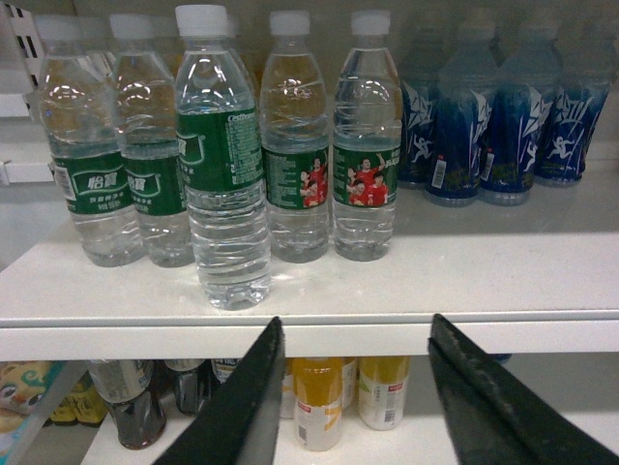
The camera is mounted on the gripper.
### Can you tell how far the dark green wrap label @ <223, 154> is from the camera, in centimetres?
It's roughly 26.2 cm from the lens.

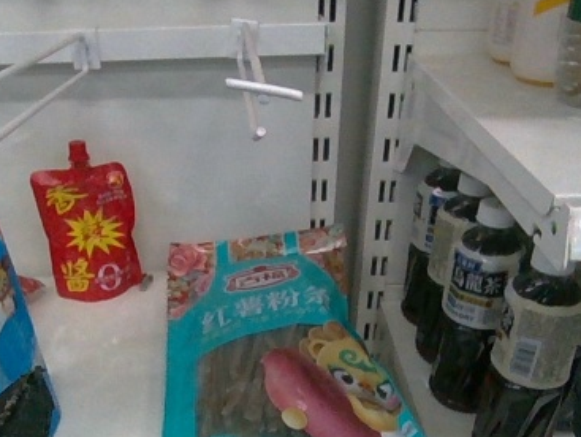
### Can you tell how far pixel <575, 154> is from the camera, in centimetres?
It's roughly 40.8 cm from the lens.

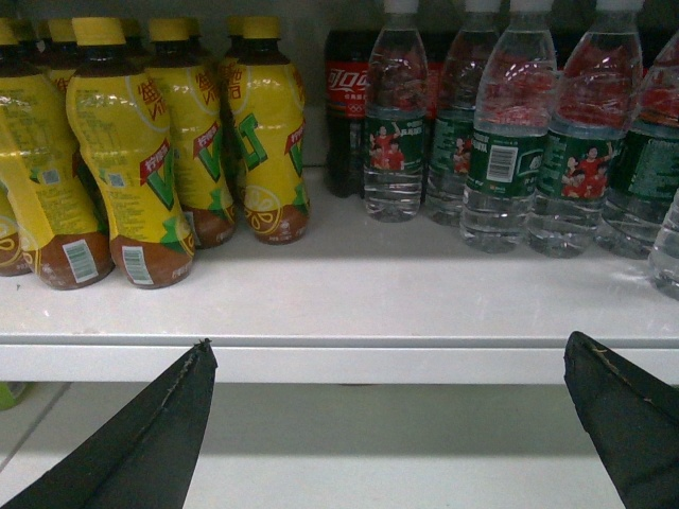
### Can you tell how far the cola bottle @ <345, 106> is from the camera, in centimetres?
It's roughly 47.1 cm from the lens.

